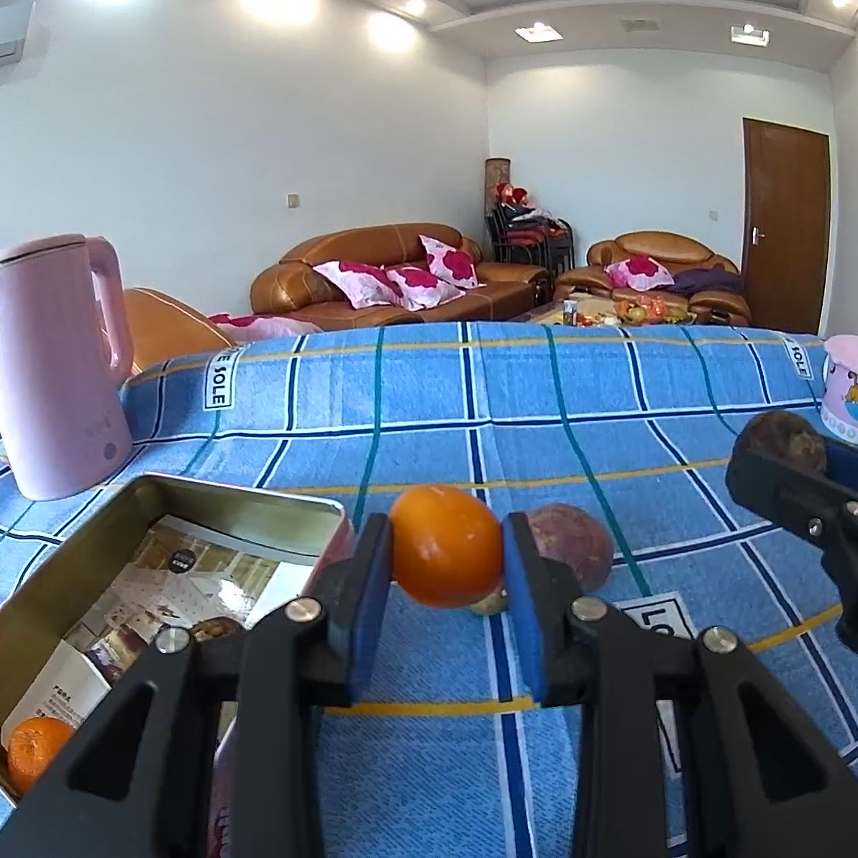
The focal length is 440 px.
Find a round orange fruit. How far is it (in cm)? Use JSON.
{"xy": [449, 538], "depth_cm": 11.2}
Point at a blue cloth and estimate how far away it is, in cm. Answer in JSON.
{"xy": [604, 421], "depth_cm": 35.8}
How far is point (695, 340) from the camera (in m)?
0.398
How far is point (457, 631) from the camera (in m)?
0.185
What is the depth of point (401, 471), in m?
0.308
